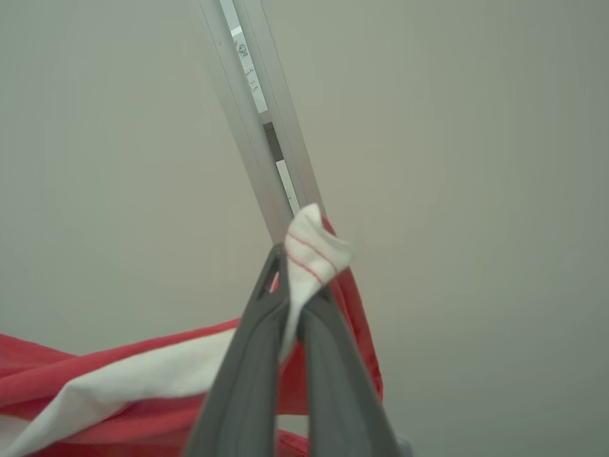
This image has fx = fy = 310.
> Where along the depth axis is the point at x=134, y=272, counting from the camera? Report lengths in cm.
49.4
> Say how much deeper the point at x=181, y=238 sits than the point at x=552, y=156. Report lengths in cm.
11.6
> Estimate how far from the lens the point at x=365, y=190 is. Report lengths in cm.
38.7
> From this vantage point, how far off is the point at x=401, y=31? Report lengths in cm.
33.2
